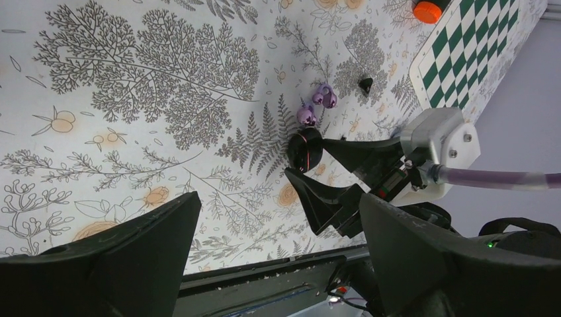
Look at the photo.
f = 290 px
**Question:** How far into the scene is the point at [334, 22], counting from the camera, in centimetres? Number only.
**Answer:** 28.9

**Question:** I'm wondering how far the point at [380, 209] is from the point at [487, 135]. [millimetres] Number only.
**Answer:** 857

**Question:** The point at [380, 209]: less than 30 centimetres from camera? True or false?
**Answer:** true

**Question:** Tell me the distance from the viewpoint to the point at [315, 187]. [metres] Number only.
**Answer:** 0.275

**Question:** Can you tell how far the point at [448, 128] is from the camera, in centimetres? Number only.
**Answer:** 18.6

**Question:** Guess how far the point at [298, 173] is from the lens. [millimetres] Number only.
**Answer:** 303

